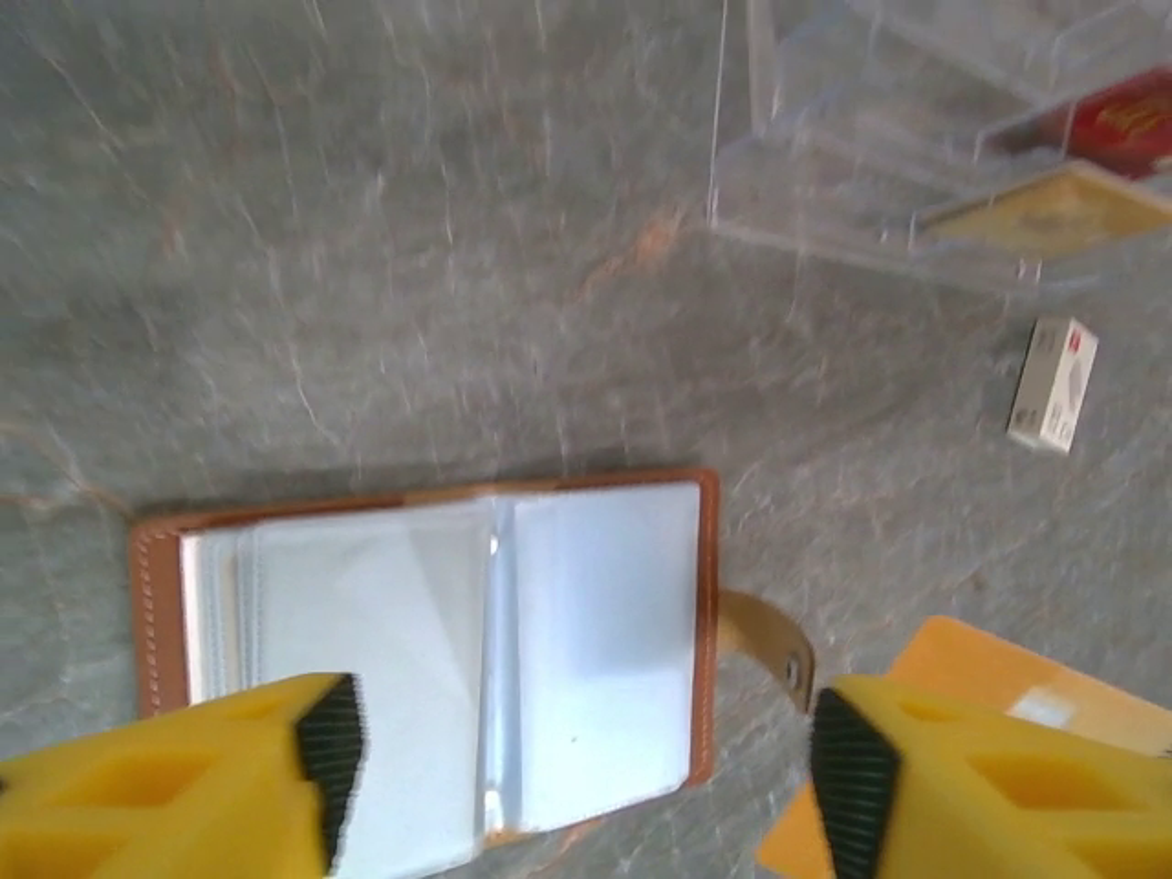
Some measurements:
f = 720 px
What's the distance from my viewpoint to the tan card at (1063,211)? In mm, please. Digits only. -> 252
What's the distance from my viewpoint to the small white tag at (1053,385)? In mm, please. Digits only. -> 317
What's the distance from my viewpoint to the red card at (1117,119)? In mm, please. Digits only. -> 234
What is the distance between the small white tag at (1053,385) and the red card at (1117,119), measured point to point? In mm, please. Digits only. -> 120
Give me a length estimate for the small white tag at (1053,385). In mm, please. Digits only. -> 60
